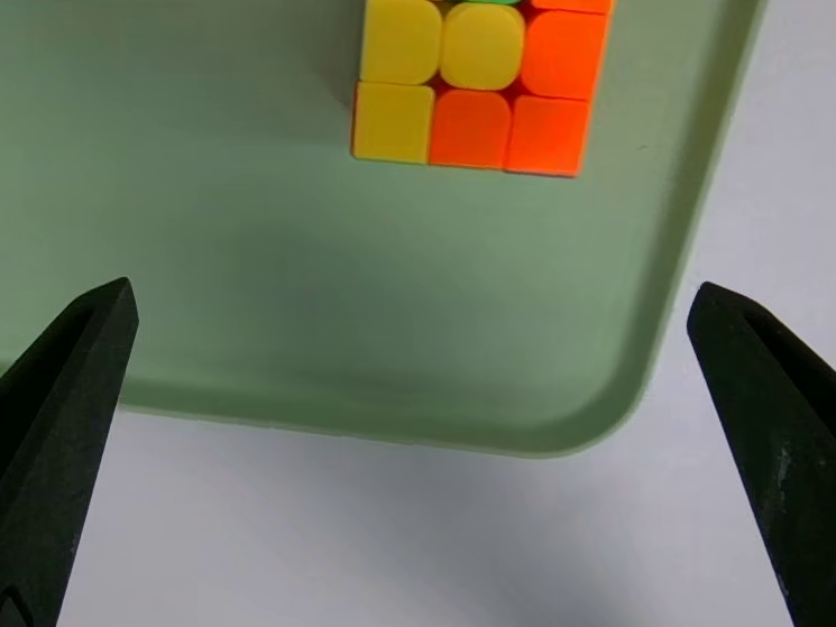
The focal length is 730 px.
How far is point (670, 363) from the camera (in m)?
0.260
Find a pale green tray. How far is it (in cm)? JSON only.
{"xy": [72, 188], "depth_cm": 24.2}
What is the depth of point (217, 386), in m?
0.268
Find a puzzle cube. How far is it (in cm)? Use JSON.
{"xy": [486, 43], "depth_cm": 16.9}
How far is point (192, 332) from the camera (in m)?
0.260
